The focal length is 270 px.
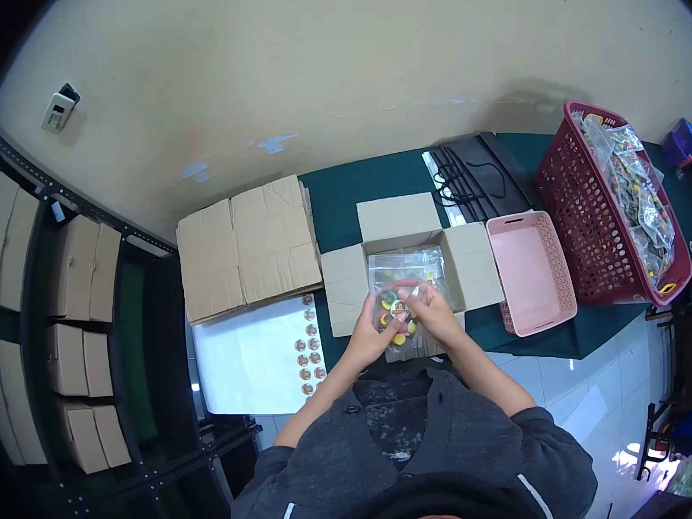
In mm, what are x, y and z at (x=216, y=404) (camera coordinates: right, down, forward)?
(-395, 427, 636)

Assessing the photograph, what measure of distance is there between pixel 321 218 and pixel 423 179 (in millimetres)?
337

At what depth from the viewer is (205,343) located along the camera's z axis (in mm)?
695

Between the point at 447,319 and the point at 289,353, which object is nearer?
the point at 447,319

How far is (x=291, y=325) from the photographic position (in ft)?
2.257

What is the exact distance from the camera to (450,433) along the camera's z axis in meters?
0.226

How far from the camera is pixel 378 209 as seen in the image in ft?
2.074

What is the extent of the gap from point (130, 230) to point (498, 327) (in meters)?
1.231

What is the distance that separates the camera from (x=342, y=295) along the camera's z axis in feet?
1.962

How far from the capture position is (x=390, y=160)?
2.633 ft

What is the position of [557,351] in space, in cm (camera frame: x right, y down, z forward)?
(58.2, 25.8, 52.9)

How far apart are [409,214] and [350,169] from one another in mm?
301

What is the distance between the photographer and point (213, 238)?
26.28 inches

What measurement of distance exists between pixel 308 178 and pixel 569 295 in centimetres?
87.2

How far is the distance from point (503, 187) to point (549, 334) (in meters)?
0.453

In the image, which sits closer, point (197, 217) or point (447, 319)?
point (447, 319)

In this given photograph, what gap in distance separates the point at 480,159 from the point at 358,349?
677mm

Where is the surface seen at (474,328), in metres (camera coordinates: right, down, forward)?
(0.327, 0.176, 0.605)

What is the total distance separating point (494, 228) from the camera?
2.076 ft

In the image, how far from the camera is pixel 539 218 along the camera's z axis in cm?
63.6
